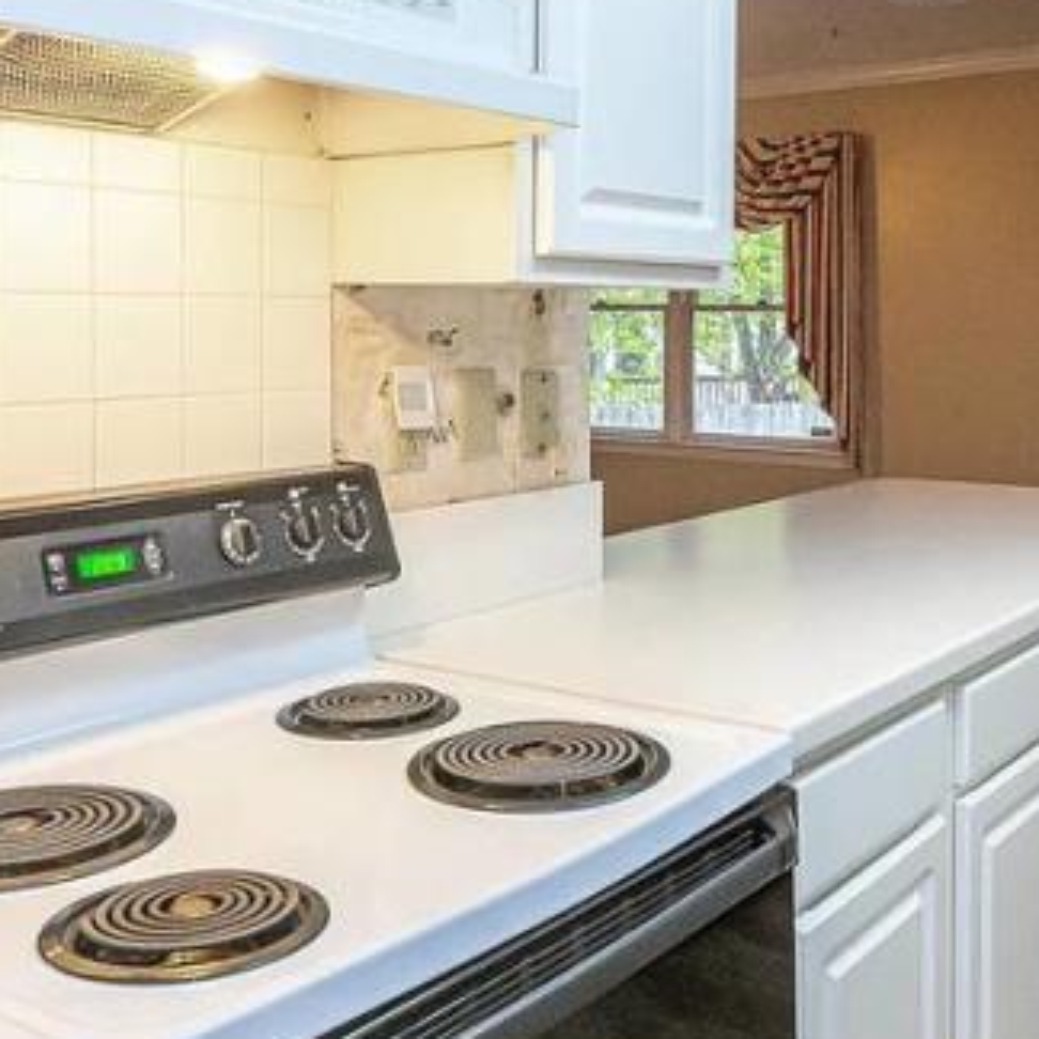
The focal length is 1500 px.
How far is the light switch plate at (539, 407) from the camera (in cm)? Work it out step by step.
Edge pixels: (539, 367), (539, 458)
Actual size ≈ 13.6 cm
Size in the image = 458 − 367 = 91 px
Depth = focal length × actual size ÷ size in the image = 1500 × 13.6 ÷ 91 = 224.2 cm
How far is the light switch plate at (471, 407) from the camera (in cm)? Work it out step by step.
Edge pixels: (473, 364), (480, 460)
Actual size ≈ 13.5 cm
Size in the image = √((480 − 473)² + (460 − 364)²) = 96 px
Depth = focal length × actual size ÷ size in the image = 1500 × 13.5 ÷ 96 = 210.9 cm
